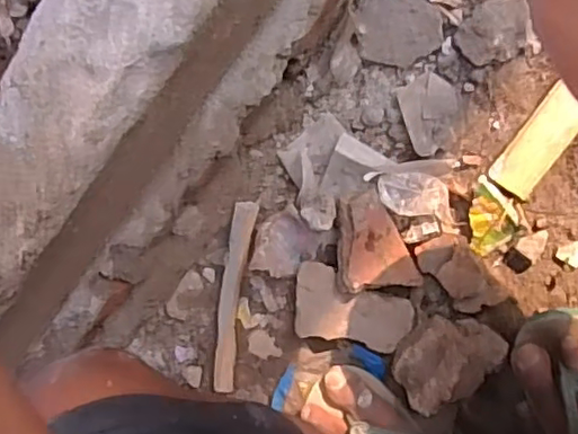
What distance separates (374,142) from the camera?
2.139 feet

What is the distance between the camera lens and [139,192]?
1.732 feet

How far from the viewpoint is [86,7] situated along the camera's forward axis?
0.36 m

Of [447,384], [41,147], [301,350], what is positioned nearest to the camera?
[41,147]

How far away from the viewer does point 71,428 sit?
321 mm

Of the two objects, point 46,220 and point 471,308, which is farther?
point 471,308

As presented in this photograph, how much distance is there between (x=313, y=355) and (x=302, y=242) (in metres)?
0.11

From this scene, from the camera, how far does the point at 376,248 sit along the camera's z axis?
2.070 feet

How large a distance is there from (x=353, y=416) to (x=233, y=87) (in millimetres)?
330

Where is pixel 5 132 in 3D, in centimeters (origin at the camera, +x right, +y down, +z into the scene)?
(-15.5, -4.6, 37.6)

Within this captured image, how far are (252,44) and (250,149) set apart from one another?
0.468 ft

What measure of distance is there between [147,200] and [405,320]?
0.891 feet

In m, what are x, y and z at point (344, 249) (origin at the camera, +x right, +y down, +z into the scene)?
(0.051, 0.030, 0.635)

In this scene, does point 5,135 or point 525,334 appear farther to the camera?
point 525,334

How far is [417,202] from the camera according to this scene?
2.067 ft

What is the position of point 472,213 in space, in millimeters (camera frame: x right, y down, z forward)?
(174, -3, 644)

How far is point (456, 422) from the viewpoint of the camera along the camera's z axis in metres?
0.68

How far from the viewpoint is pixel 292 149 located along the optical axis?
0.65 m

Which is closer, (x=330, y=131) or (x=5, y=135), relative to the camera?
(x=5, y=135)

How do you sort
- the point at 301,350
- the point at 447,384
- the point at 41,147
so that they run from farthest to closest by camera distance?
the point at 301,350
the point at 447,384
the point at 41,147

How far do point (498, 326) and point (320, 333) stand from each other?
0.17m

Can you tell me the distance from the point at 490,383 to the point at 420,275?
0.448 feet

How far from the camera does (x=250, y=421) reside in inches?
15.12
